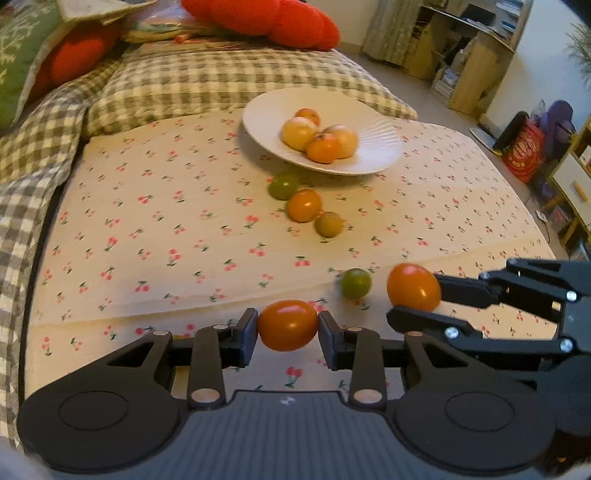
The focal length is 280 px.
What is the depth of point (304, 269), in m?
0.257
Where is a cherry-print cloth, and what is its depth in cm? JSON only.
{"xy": [147, 221], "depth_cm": 26.3}
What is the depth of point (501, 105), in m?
1.286
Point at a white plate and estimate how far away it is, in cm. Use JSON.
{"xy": [376, 129], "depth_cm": 35.6}
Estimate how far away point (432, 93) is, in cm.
163.3
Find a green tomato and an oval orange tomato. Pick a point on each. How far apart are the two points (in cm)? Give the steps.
Green tomato: pixel (355, 283), depth ≈ 23.3 cm
Oval orange tomato: pixel (288, 325), depth ≈ 14.0 cm
Offset across the image ≈ 5.9 cm
Depth offset = 23.3 - 14.0 = 9.3 cm
Straight-line distance = √(offset across the image² + depth offset²) = √(5.9² + 9.3²) = 11.0 cm
